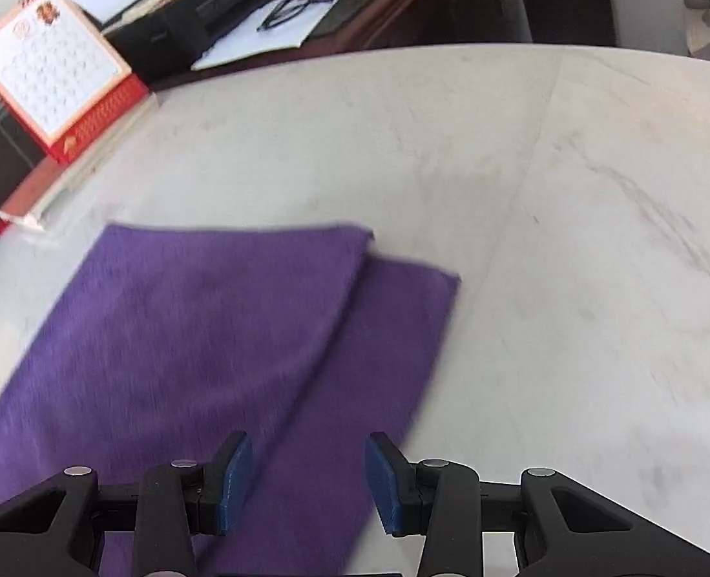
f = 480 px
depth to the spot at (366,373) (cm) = 23.6
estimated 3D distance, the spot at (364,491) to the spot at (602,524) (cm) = 14.2
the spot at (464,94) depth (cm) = 37.3
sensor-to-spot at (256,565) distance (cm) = 19.0
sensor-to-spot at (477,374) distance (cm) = 21.9
